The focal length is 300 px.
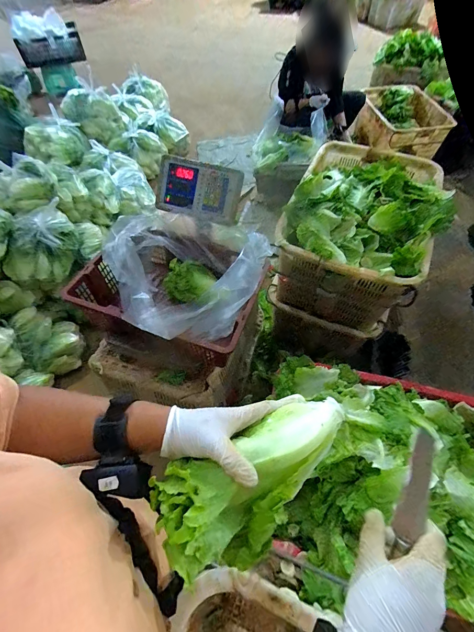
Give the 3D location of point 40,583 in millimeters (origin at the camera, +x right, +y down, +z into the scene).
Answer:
(-120, 163, 182)

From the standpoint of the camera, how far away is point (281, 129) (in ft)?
6.016

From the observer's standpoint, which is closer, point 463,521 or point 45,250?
point 463,521

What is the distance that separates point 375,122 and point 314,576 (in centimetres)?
252.6

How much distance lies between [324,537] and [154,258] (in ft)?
2.840

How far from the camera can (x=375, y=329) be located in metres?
1.120

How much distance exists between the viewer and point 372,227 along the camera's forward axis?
3.072ft

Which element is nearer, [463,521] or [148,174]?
[463,521]

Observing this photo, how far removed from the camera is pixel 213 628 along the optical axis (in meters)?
0.600

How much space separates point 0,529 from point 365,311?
104.3cm

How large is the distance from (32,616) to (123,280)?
1.803 ft

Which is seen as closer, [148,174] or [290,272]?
[290,272]

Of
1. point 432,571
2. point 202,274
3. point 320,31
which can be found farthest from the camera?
point 320,31

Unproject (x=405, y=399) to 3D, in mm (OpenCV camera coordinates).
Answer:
(436, 215, 771)

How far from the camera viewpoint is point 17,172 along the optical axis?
135.1 centimetres

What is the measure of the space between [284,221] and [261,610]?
3.268ft

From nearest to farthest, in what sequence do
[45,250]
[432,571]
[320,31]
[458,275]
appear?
[432,571] < [45,250] < [458,275] < [320,31]

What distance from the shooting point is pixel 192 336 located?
739 millimetres

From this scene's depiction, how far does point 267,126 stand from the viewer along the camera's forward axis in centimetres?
176.9

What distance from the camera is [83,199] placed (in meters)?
1.632

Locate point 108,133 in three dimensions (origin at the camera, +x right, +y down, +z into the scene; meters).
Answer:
(-0.899, -1.280, 2.090)

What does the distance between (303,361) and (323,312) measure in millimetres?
325

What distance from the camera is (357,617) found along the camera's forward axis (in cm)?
24.4
